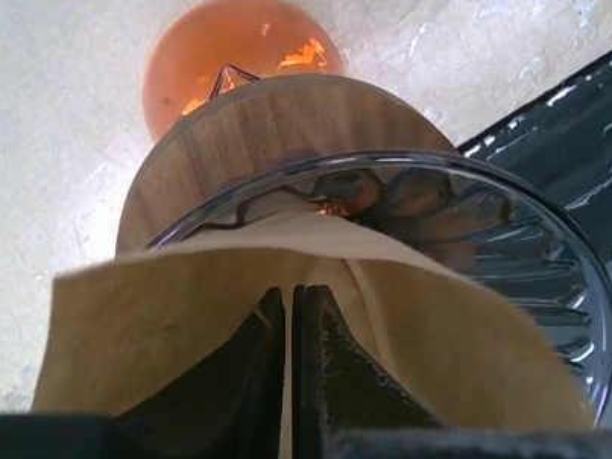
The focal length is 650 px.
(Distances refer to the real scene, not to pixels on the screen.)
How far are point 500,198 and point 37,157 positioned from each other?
0.752 feet

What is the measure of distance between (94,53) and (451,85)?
0.539 ft

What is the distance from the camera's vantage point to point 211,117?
0.507ft

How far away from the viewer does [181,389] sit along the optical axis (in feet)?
0.297

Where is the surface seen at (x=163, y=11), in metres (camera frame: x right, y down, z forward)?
(-0.060, -0.092, 0.272)

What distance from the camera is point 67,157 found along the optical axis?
29.5 cm

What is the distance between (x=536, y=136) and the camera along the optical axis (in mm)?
329

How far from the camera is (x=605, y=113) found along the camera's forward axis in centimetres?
33.0

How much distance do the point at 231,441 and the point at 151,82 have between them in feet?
0.781

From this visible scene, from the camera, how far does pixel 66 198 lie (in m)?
0.304

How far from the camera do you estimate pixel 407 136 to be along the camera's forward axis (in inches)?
6.02

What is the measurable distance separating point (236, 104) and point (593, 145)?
24.9 centimetres

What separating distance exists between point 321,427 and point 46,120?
0.250 meters

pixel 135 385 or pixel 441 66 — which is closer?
pixel 135 385

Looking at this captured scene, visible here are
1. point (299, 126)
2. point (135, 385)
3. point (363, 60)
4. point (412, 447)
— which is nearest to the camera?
point (412, 447)

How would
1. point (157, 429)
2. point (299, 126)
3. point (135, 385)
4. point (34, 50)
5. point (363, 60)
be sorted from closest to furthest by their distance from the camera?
1. point (157, 429)
2. point (135, 385)
3. point (299, 126)
4. point (34, 50)
5. point (363, 60)

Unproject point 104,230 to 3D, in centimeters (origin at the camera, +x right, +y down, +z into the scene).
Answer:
(-9.5, 0.0, 31.5)

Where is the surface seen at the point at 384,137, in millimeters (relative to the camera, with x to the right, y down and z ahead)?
(19, -22, 153)

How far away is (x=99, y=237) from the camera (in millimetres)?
316

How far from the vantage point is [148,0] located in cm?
26.9

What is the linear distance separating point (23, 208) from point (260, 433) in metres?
0.249

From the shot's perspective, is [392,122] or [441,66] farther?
[441,66]

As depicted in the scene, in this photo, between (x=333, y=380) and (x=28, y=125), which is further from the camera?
(x=28, y=125)
